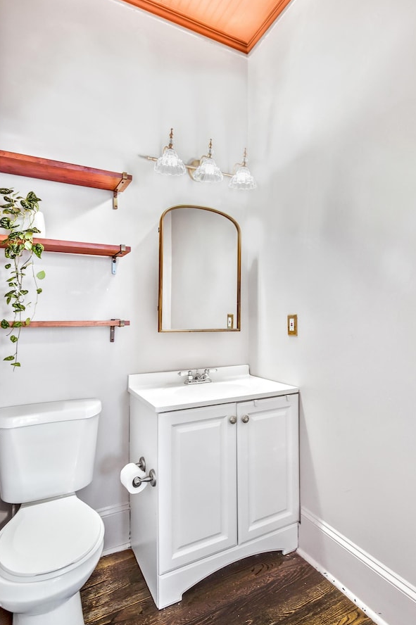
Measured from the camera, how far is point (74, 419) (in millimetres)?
1572

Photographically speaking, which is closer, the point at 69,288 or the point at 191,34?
the point at 69,288

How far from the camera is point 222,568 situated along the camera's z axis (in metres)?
1.63

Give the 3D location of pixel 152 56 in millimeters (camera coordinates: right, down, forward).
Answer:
(-325, -1494, 2028)

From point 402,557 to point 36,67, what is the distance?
2.72m

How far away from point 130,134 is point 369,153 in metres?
1.26

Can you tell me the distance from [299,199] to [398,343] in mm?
937

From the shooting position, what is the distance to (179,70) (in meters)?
2.11

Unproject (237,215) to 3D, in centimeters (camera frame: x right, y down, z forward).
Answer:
(20, -64, 226)

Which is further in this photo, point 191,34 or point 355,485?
point 191,34

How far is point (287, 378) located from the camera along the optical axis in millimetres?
1909

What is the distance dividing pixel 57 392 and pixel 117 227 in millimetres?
919

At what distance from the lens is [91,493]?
5.73ft

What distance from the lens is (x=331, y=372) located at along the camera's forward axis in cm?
162

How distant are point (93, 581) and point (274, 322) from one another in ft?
5.22

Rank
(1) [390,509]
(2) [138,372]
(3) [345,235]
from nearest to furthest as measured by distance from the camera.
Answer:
(1) [390,509]
(3) [345,235]
(2) [138,372]

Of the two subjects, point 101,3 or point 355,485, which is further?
point 101,3

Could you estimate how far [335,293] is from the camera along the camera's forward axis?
161 centimetres

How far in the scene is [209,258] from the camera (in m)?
2.11

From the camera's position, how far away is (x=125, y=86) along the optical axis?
1.93m

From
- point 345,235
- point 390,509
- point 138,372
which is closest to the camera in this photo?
point 390,509

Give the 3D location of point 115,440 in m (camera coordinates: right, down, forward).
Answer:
(-0.50, 0.69, 1.82)

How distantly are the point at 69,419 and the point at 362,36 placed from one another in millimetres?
2153
